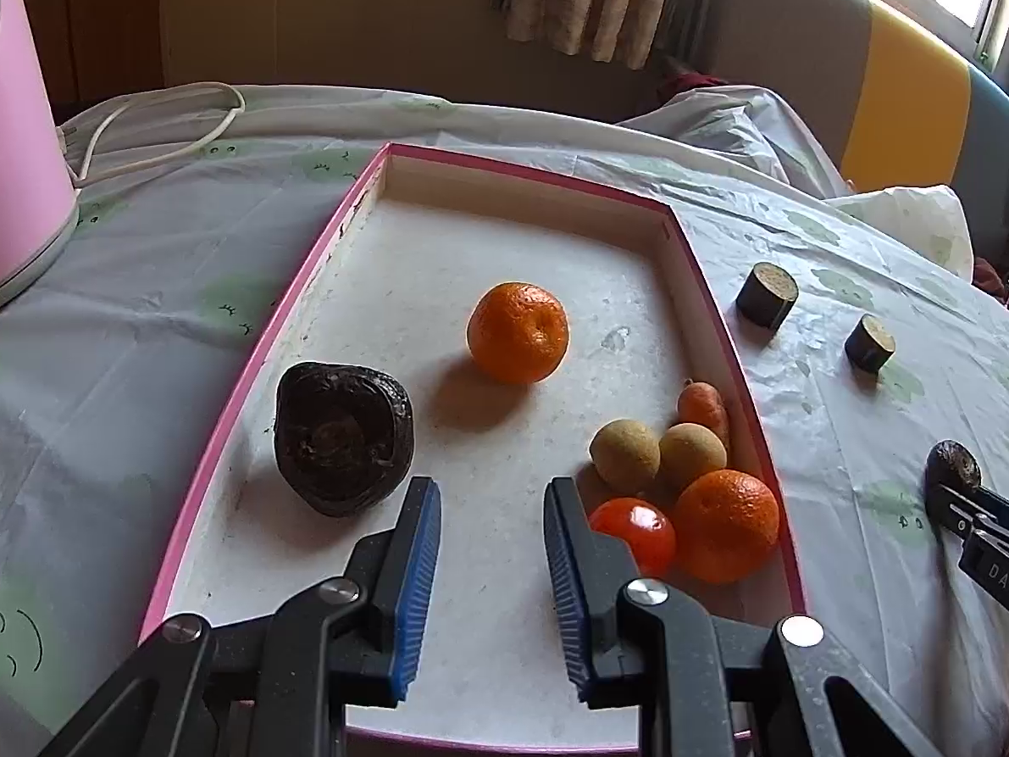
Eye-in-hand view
<question>Does the small yellow-brown fruit located at (622, 452) measure less than 1 cm from side to side?</question>
<answer>no</answer>
<question>How far from the camera would you say the dark wrinkled fruit located at (344, 421) is? Roughly is fine.</question>
<answer>15 cm</answer>
<question>What's the depth of the small yellow-brown fruit located at (622, 452) in this frame? Roughly is fine.</question>
<answer>18 cm</answer>
